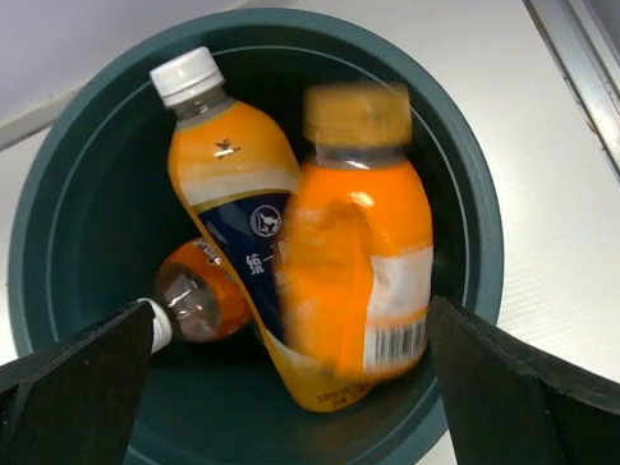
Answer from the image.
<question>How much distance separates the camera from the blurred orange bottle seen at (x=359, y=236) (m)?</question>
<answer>Depth: 0.237 m.</answer>
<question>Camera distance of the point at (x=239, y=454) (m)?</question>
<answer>It's 0.259 m away.</answer>
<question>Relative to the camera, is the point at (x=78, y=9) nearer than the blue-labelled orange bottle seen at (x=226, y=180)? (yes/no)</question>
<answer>no</answer>
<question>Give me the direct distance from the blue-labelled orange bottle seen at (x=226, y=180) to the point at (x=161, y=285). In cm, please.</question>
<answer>Best guess: 9.6 cm.</answer>
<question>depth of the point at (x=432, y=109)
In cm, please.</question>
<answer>Depth: 22.2 cm.</answer>
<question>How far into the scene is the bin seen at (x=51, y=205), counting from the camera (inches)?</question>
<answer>Approximately 9.9 in.</answer>
